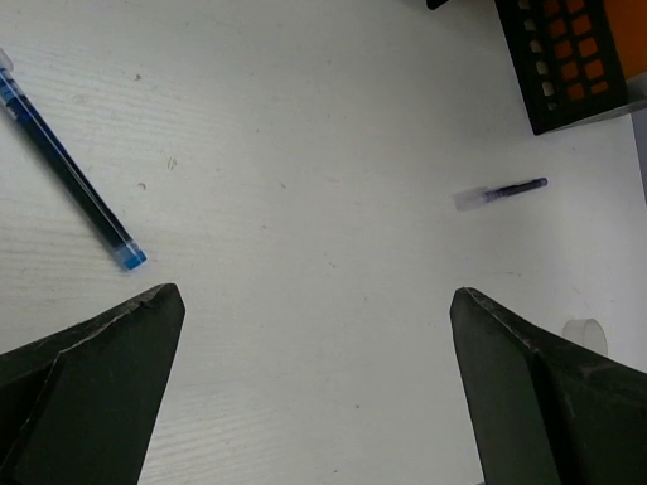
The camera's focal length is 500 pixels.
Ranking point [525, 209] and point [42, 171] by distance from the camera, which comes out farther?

point [525, 209]

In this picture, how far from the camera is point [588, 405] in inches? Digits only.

2.7

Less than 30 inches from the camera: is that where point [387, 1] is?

Yes

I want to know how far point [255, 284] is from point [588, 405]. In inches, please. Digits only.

8.4

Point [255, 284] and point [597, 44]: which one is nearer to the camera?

point [255, 284]

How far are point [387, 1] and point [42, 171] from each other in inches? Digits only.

11.1

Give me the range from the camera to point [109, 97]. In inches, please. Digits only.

9.3

